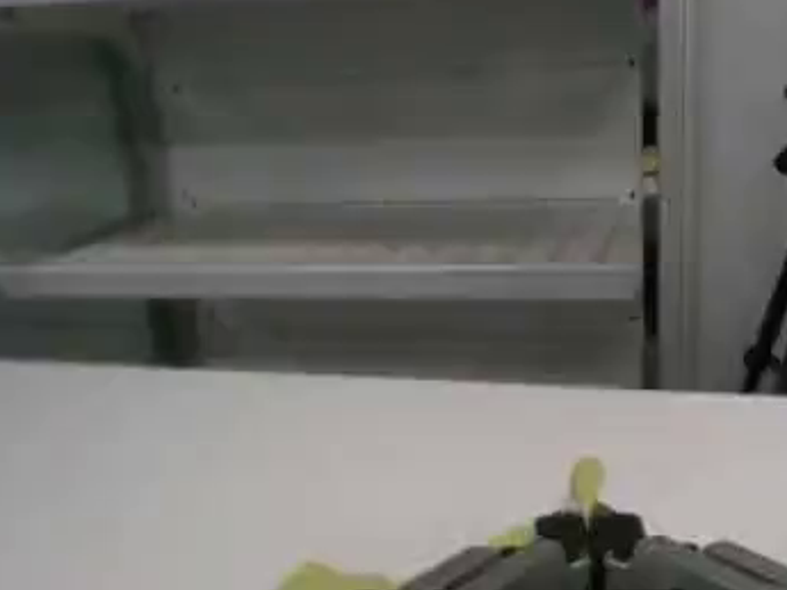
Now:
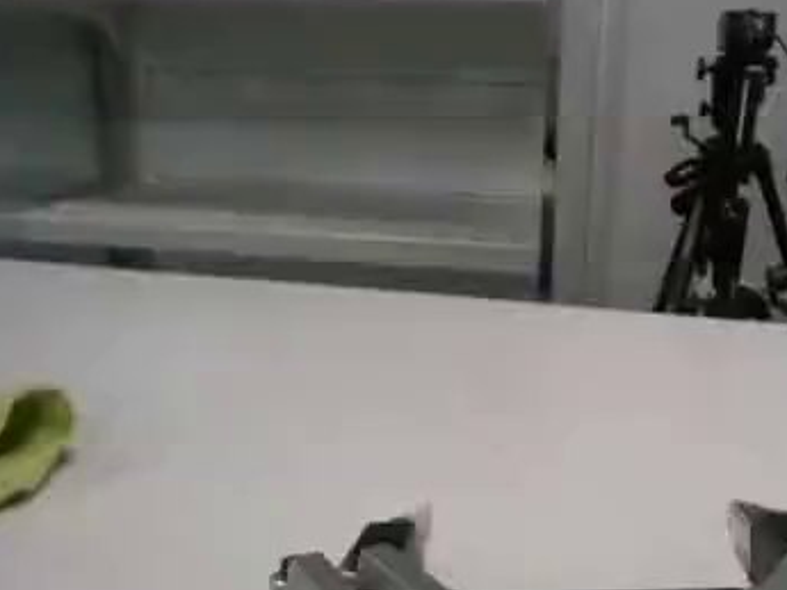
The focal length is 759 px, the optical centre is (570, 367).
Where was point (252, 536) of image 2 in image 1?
out of view
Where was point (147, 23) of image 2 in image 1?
[168, 35]
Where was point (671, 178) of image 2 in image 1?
[783, 163]
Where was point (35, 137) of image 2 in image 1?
[54, 176]
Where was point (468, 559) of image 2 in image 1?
out of view
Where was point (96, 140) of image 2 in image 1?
[125, 171]
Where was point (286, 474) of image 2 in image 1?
out of view
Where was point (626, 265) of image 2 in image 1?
[725, 265]
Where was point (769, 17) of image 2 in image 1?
out of view
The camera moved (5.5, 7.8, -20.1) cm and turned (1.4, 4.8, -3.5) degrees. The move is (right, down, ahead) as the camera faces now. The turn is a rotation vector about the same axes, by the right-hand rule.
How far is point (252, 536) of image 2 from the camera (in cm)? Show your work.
Match in image 1: out of view, so can't triangulate
Depth by eye ≈ 31.0 cm
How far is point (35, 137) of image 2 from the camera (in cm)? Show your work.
Match in image 1: (54, 176)
Lens distortion: too large to triangulate
Depth by eye ≈ 127.7 cm
